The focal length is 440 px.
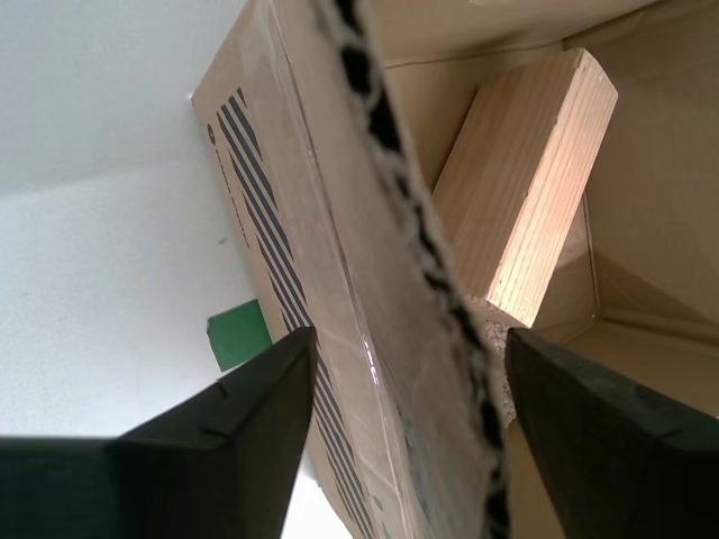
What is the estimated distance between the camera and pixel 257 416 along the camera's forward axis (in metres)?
0.063

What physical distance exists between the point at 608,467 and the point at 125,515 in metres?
0.064

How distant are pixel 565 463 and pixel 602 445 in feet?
0.041

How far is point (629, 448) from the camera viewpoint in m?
0.062

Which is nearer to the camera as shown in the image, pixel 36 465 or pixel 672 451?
pixel 36 465

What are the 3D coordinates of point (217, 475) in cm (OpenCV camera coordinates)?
(-1.8, 2.3, 5.1)

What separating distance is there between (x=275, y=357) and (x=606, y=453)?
0.188ft

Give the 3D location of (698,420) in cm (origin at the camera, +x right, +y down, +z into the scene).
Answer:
(4.6, 2.1, 6.2)

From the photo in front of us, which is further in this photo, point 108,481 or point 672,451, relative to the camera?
point 672,451

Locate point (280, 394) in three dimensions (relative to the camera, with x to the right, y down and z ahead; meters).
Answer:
(-0.015, 0.020, 0.074)

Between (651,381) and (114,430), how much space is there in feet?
0.830

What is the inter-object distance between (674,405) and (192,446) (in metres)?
0.068

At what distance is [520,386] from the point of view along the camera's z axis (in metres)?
0.093

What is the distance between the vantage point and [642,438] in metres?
0.060

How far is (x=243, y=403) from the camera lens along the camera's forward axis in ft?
0.212

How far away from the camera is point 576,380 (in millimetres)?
75

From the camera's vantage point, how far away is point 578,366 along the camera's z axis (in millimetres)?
82

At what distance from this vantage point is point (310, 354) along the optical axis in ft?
0.310

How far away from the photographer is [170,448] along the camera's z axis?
1.59 inches
